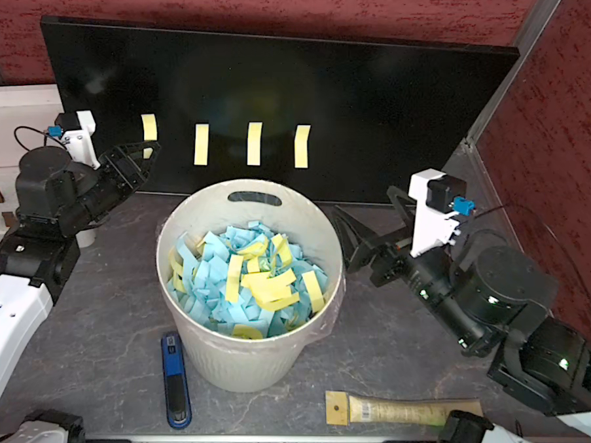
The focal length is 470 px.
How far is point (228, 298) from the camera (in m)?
0.712
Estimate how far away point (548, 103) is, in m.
0.996
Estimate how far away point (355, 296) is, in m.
0.945
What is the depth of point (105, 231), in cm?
103.7
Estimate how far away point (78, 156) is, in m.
0.658
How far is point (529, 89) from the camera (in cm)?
105.4
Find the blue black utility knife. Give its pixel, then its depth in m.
(173, 361), 0.830 m
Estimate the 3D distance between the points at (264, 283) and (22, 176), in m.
0.375
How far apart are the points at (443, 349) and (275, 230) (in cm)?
39.9
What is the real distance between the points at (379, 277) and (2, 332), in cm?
40.5
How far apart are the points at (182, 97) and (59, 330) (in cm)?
50.3
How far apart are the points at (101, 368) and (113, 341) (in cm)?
5.0
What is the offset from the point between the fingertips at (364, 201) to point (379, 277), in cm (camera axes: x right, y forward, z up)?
-0.2, -7.0, -8.3
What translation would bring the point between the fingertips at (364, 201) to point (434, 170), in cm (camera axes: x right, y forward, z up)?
4.9, -9.5, 3.9
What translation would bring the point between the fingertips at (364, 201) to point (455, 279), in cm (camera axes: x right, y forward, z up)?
6.7, -10.4, -7.7
